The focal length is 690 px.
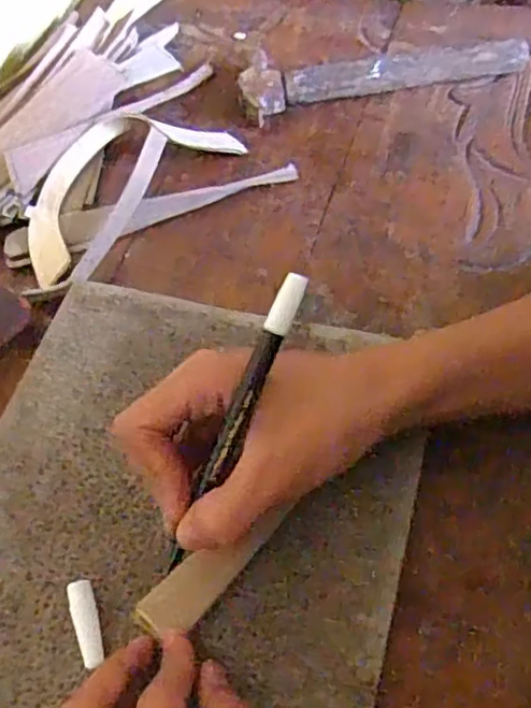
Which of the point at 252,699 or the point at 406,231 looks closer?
the point at 252,699

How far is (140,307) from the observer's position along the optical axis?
1.316 ft

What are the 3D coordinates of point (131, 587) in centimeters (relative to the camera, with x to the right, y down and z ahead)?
(-6.1, 10.7, 31.1)

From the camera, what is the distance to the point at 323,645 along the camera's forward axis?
0.290 m

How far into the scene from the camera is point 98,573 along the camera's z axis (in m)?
0.314

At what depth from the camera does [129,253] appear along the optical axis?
0.441 meters

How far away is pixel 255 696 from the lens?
0.922ft

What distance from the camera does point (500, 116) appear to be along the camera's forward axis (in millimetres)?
500

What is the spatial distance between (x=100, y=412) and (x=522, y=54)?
404mm

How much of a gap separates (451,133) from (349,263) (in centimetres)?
14.2

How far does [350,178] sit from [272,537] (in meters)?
0.265

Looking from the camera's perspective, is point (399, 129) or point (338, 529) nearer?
point (338, 529)

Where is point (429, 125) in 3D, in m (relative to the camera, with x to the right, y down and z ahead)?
(0.117, -0.164, 0.500)

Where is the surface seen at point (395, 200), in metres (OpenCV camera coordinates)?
(0.086, -0.102, 0.461)

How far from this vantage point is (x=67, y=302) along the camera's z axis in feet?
1.342

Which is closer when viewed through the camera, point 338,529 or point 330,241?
point 338,529

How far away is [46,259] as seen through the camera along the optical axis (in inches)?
17.26

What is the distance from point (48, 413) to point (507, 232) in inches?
11.74

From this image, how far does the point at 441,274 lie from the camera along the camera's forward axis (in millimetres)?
423

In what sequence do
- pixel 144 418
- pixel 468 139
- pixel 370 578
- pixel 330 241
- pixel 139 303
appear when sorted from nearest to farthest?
pixel 144 418, pixel 370 578, pixel 139 303, pixel 330 241, pixel 468 139

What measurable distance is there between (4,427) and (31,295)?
0.301ft

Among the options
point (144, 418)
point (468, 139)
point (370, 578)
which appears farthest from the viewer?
point (468, 139)

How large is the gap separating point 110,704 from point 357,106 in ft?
1.397
